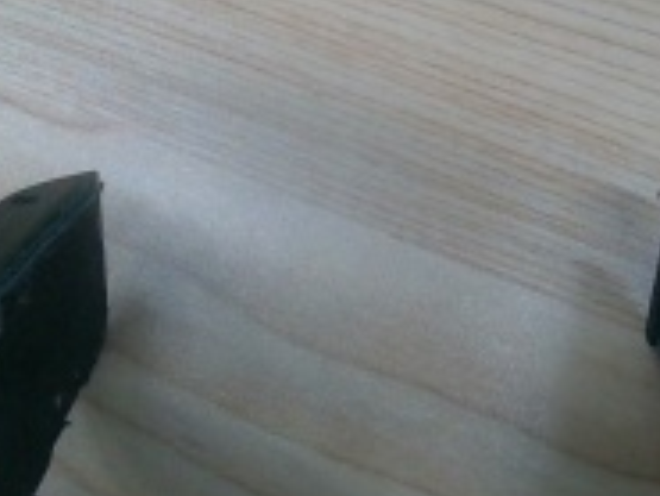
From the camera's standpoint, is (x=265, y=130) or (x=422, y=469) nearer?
(x=422, y=469)

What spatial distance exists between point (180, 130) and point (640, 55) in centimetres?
7.8

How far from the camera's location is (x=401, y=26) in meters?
0.132

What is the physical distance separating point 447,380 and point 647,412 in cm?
2.6

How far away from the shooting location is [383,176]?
0.394 ft

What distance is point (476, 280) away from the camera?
0.113 metres

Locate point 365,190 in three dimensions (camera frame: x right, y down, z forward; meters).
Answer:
(0.005, -0.009, 0.119)

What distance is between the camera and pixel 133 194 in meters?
0.118

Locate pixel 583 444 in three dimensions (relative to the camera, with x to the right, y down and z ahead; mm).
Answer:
(33, 25, 104)

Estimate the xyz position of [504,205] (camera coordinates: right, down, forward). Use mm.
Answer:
(26, -7, 119)

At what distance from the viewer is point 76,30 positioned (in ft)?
0.426

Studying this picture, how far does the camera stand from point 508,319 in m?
0.111

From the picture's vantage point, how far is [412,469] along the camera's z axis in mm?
102

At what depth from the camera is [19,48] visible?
12.8cm

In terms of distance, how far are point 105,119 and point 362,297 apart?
0.166ft

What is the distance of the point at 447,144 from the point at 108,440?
66 mm

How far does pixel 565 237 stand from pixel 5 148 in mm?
88

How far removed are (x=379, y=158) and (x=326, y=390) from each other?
37mm

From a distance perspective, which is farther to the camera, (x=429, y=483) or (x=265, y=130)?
(x=265, y=130)

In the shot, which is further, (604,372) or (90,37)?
(90,37)

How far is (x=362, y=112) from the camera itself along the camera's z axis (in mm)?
125
